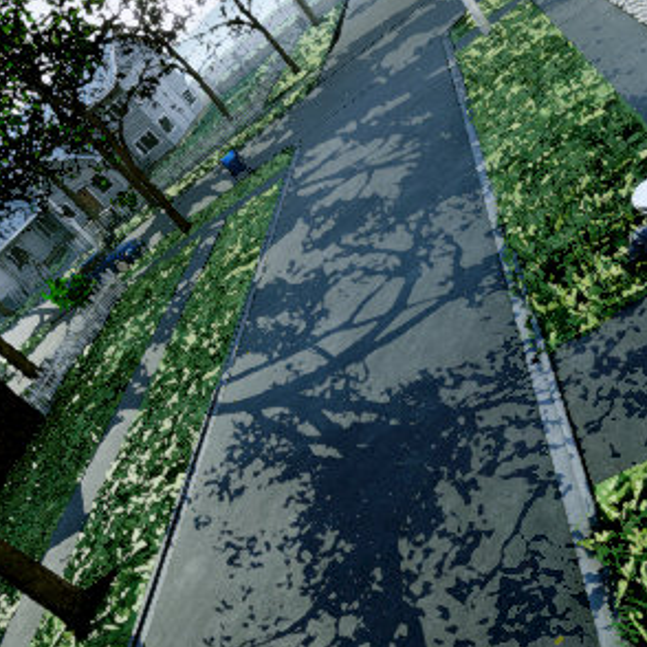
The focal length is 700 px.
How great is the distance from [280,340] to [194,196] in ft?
69.2

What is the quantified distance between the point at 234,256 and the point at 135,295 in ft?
19.7

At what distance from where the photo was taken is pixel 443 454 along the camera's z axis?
911 cm

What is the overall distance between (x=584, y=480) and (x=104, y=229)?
41.5 meters

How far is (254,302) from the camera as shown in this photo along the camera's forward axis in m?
17.9

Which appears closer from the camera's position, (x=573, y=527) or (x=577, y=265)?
(x=573, y=527)

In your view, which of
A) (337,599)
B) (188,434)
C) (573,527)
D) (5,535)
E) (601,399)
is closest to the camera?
(573,527)

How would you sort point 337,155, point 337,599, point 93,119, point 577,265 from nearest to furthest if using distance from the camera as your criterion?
point 337,599 < point 577,265 < point 337,155 < point 93,119

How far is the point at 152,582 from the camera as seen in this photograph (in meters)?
11.5

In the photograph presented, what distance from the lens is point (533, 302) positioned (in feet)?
32.7

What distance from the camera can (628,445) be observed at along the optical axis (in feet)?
24.0

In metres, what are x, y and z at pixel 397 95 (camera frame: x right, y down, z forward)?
(2.45, -7.67, 23.20)

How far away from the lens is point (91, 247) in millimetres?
44882

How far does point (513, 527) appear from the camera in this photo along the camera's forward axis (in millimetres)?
7591

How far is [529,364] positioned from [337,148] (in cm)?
1556

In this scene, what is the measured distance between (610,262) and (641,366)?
1957 millimetres

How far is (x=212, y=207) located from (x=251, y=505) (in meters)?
19.9

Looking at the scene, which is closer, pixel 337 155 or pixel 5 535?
pixel 5 535

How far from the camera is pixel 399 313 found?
12484 millimetres

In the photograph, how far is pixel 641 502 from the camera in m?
6.78

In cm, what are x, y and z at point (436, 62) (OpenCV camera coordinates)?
(374, -871, 2295)

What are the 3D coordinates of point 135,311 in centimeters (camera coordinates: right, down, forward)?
(-652, -47, 2430)
